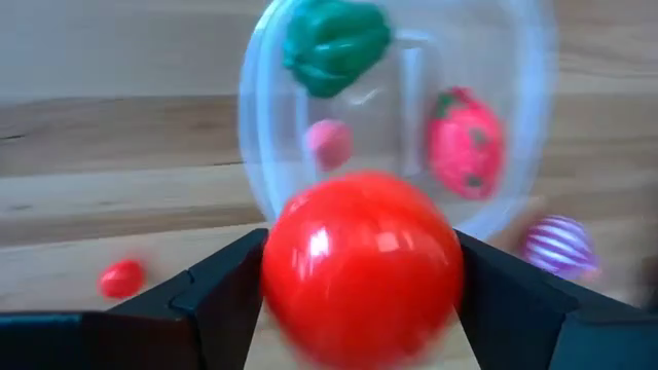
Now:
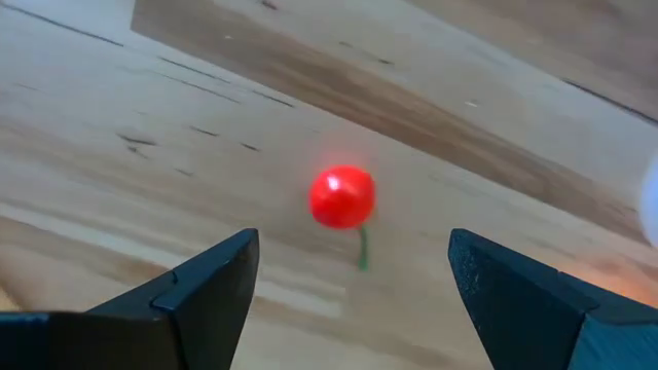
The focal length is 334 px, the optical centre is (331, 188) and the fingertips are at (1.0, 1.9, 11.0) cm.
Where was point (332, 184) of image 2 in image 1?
[110, 275]
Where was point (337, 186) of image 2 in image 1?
[116, 277]
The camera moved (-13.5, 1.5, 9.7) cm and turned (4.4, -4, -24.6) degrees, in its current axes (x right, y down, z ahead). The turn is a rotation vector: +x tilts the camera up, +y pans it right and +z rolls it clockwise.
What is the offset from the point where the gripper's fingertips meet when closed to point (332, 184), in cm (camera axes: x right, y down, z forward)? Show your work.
In image 1: (110, 275)
Lens distortion: small
With the camera's turn undone = (110, 275) rotated by (-4.4, 4, 24.6) degrees = (119, 205)
Disparity in x = 119 - 332 = -213 px
Pixels from centre = 119 - 331 = -212 px
Depth = (focal length * move right - pixels from centre * move ahead) / disparity = (334 * (-13.5) - (-212) * 9.7) / (-213) = (-4509 - (-2056.4)) / (-213) = -2452.6 / (-213) = 11.5 cm
Right of the camera = (x - centre x) * depth / focal length = (332 - 331) * 11.5 / 334 = 0.0 cm
Down from the camera = (y - centre y) * depth / focal length = (184 - 188) * 11.5 / 334 = -0.1 cm
From the fingertips = (right, down, depth) - fingertips = (0.0, -0.1, 11.5) - (1.0, 1.9, 11.0) = (-1.0, -2.0, 0.5) cm
Is that point where the fingertips would close? maybe
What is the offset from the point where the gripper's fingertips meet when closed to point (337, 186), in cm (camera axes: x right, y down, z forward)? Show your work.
In image 1: (116, 277)
Lens distortion: small
With the camera's turn undone = (116, 277) rotated by (-4.4, 4, 24.6) degrees = (123, 209)
Disparity in x = 123 - 337 = -214 px
Pixels from centre = 123 - 331 = -208 px
Depth = (focal length * move right - pixels from centre * move ahead) / disparity = (334 * (-13.5) - (-208) * 9.7) / (-214) = (-4509 - (-2017.6)) / (-214) = -2491.4 / (-214) = 11.6 cm
Right of the camera = (x - centre x) * depth / focal length = (337 - 331) * 11.6 / 334 = 0.2 cm
Down from the camera = (y - centre y) * depth / focal length = (186 - 188) * 11.6 / 334 = -0.1 cm
From the fingertips = (right, down, depth) - fingertips = (0.2, -0.1, 11.6) - (1.0, 1.9, 11.0) = (-0.8, -2.0, 0.6) cm
Is that point where the fingertips would close? maybe
